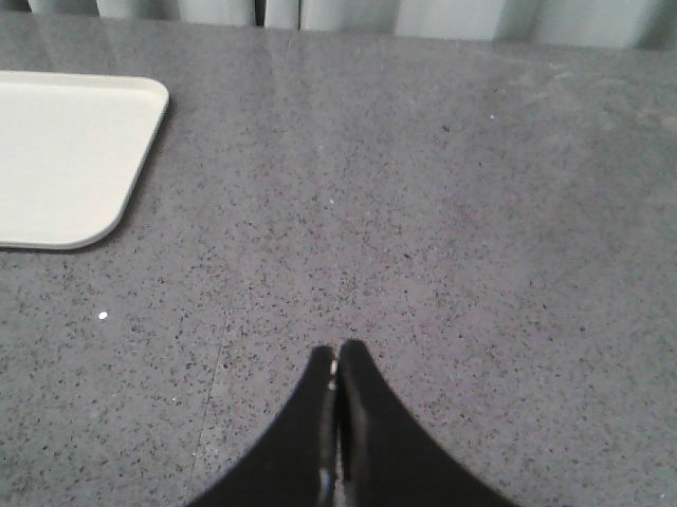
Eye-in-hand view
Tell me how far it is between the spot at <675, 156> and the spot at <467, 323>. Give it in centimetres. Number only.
29.3
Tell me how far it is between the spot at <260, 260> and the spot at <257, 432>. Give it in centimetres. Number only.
12.5
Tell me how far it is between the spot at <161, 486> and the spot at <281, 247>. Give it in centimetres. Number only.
17.3
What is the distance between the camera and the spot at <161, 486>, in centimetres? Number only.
27.1
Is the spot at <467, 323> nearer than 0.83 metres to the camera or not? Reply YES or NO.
YES
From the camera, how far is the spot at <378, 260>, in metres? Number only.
0.381
